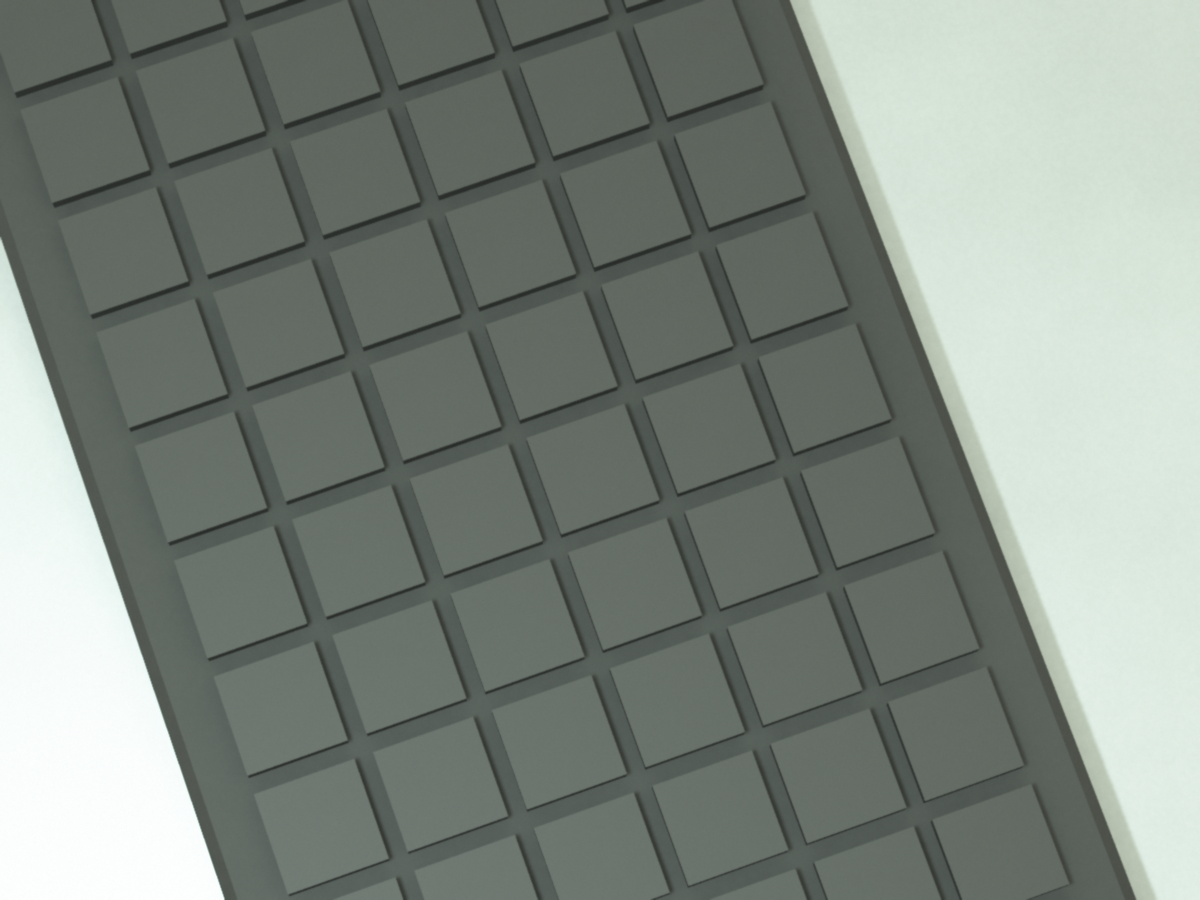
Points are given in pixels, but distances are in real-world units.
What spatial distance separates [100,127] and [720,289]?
100 mm

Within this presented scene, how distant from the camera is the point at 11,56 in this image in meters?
0.615

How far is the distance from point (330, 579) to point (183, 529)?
2.4 centimetres

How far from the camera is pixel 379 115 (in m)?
0.614

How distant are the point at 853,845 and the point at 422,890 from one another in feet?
0.215

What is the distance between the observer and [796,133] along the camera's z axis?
61.7 centimetres

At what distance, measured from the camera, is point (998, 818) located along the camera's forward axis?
59.1 centimetres

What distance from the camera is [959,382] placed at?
2.046 ft

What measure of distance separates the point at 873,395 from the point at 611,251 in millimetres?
46

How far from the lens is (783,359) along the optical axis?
1.988ft

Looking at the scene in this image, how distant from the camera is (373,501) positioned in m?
0.601

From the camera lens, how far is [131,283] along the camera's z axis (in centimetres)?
60.8

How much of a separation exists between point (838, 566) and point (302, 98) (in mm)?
111

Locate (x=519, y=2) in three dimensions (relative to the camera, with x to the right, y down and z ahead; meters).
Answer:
(-0.013, -0.070, 0.618)

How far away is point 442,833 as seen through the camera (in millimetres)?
590

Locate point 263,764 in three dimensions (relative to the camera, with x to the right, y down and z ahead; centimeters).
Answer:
(-5.1, 4.7, 59.2)

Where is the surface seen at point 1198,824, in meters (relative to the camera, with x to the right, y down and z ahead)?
(0.093, 0.058, 0.609)

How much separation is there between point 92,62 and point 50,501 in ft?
0.227
